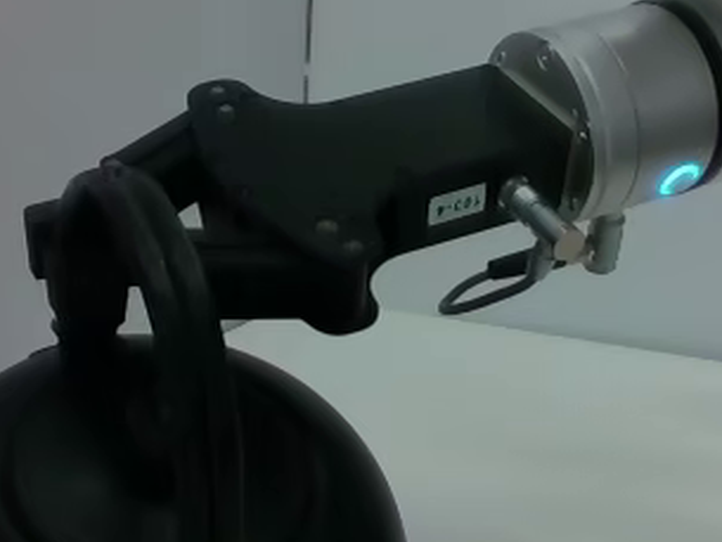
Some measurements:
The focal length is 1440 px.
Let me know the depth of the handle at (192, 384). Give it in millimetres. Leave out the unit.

299

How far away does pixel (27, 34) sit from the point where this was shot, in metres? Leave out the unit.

0.66

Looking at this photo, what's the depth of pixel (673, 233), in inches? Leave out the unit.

34

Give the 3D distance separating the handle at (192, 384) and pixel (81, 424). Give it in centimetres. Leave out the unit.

5

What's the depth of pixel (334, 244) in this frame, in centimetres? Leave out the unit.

36

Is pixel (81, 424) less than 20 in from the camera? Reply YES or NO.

YES.

